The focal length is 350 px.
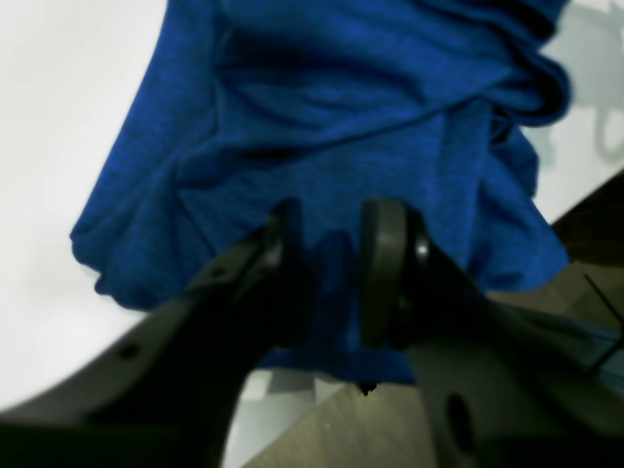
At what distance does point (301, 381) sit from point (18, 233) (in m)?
0.129

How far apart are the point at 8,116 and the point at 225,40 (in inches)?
3.25

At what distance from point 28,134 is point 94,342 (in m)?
0.082

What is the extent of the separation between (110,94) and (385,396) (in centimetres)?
97.9

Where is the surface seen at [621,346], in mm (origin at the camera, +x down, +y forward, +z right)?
(77, 222, 212)

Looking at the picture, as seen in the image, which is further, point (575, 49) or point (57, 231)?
point (575, 49)

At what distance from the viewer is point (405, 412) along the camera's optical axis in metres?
0.959

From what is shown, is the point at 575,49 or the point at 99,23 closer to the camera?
the point at 99,23

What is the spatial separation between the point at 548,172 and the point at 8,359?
0.912ft

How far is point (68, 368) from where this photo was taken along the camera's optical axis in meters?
0.145

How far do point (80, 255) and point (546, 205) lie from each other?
24.0 cm

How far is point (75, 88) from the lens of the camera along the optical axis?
0.141 meters

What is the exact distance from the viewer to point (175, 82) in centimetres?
14.1

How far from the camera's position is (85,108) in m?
0.142

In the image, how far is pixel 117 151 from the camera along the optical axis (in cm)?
13.9

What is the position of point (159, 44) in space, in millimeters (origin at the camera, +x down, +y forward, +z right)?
(-74, 143, -59)

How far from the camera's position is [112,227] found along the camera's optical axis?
136 millimetres

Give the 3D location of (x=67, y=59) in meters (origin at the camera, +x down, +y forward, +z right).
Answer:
(-0.065, 0.140, -0.091)

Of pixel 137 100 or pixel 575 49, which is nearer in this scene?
pixel 137 100

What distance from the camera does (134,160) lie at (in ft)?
0.451

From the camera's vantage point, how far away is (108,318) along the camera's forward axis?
0.147 metres
